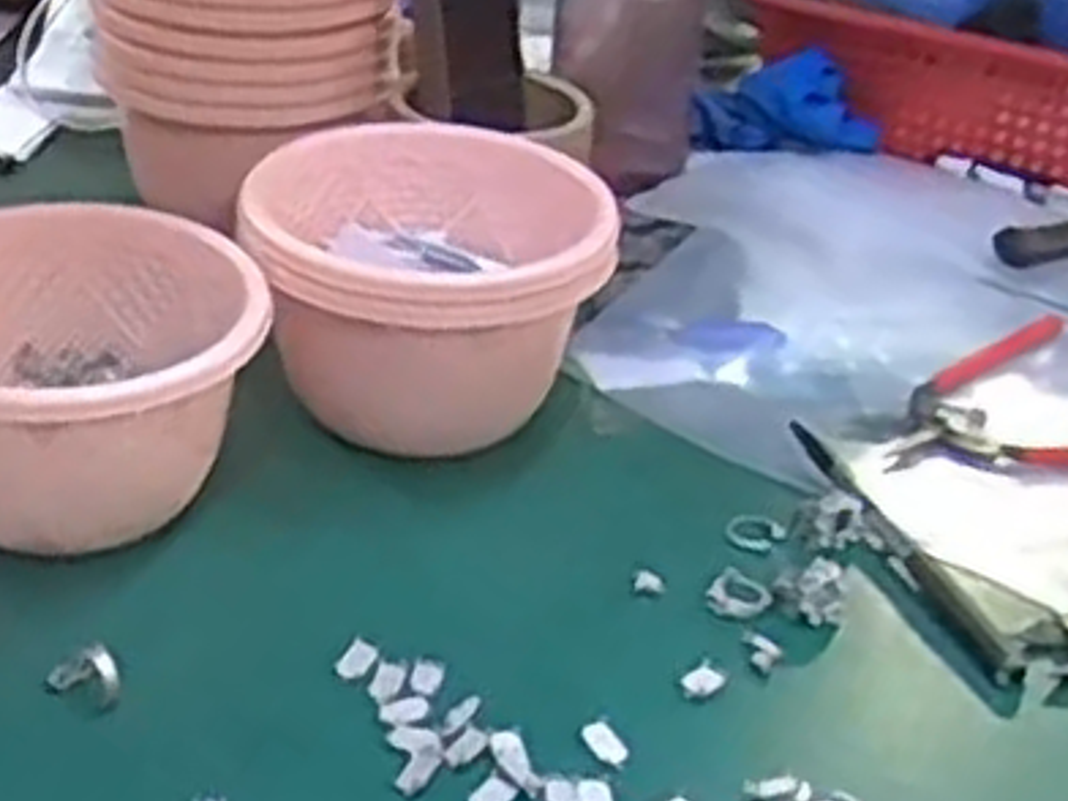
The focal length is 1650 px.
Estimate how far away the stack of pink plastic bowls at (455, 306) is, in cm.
68.3
